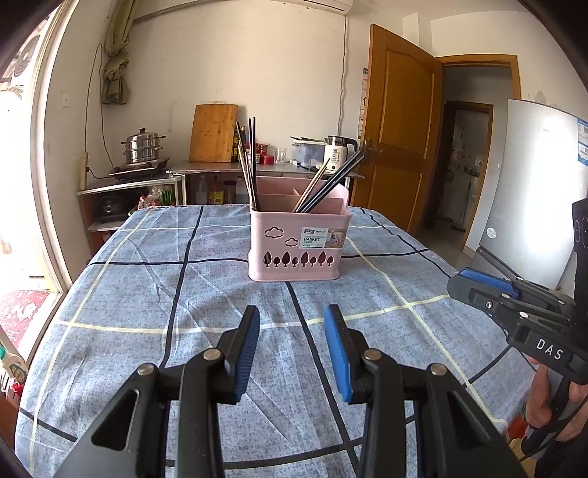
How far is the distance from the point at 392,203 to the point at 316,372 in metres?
1.73

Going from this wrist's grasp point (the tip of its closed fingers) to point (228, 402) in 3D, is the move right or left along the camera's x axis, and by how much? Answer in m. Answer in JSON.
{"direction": "left", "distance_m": 0.021}

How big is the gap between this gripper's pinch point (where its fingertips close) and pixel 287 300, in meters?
0.17

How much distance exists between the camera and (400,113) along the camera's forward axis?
1286 mm

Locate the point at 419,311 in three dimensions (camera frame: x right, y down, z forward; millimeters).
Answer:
(193, 88, 294)

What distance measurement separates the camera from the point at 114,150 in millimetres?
1188

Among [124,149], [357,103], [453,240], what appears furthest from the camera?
[453,240]

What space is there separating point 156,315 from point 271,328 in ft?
0.48

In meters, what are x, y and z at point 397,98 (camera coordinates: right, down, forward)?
(0.770, -1.120, 1.221)

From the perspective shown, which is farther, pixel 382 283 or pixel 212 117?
pixel 212 117

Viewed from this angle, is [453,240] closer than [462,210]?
Yes

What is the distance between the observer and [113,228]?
1.08 meters

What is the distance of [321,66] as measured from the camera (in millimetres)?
1302

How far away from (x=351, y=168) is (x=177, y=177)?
110.1 cm

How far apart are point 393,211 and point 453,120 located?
225.4 centimetres

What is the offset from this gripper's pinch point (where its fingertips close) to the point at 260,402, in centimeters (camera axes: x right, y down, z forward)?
(-2.7, 9.9, 4.0)

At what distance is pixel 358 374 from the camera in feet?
0.23

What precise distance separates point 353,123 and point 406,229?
102.9cm

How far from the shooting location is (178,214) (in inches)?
21.14

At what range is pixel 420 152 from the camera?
148.6 cm

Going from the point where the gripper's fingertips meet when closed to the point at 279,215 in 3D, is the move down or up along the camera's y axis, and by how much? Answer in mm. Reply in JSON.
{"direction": "up", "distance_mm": 84}

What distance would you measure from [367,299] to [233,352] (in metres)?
0.28

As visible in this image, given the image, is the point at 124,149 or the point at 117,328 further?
the point at 124,149

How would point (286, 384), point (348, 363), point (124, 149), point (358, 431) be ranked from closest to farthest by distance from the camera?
point (348, 363) → point (358, 431) → point (286, 384) → point (124, 149)

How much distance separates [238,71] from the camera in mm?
1209

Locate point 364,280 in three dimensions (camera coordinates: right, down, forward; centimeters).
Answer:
(12.0, 4.4, 35.4)

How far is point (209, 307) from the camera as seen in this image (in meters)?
0.27
